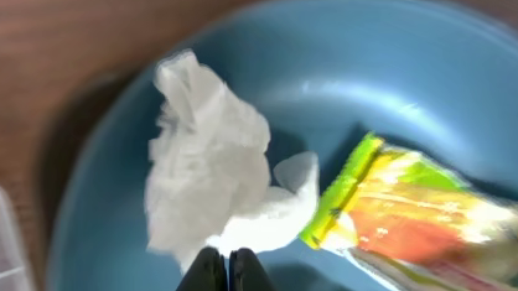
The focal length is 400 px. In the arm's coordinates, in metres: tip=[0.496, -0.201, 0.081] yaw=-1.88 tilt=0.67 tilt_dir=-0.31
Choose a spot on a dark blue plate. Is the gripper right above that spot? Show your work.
Dark blue plate: pixel (350, 62)
Going straight down, the gripper lands at: (219, 244)
Offset right in the picture ≈ 0.054 m
Offset up in the picture ≈ 0.076 m
Picture right, in the arm's axes = (cos(yaw), sin(yaw)) = (cos(-1.88), sin(-1.88)) = (-0.304, -0.953)
Picture up, in the arm's axes = (-sin(yaw), cos(yaw)) = (0.953, -0.304)
Move = offset right × picture right + offset up × picture up = 0.054 × (-0.304, -0.953) + 0.076 × (0.953, -0.304) = (0.056, -0.075) m
Goal = tip + move = (0.496, -0.201) + (0.056, -0.075) = (0.552, -0.276) m
Length of the move = √(0.056² + (-0.075)²) = 0.094 m
Lined up (within 0.02 m)? 0.094 ≥ 0.02, so no
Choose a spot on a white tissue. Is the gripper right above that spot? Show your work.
White tissue: pixel (215, 206)
Going straight down, the gripper lands at: (219, 244)
Offset right in the picture ≈ -0.001 m
Offset up in the picture ≈ 0.016 m
Picture right, in the arm's axes = (cos(yaw), sin(yaw)) = (cos(-1.88), sin(-1.88)) = (-0.304, -0.953)
Picture up, in the arm's axes = (-sin(yaw), cos(yaw)) = (0.953, -0.304)
Move = offset right × picture right + offset up × picture up = -0.001 × (-0.304, -0.953) + 0.016 × (0.953, -0.304) = (0.016, -0.004) m
Goal = tip + move = (0.496, -0.201) + (0.016, -0.004) = (0.512, -0.205) m
Length of the move = √(0.016² + (-0.004)²) = 0.016 m
Lined up (within 0.02 m)? 0.016 < 0.02, so yes
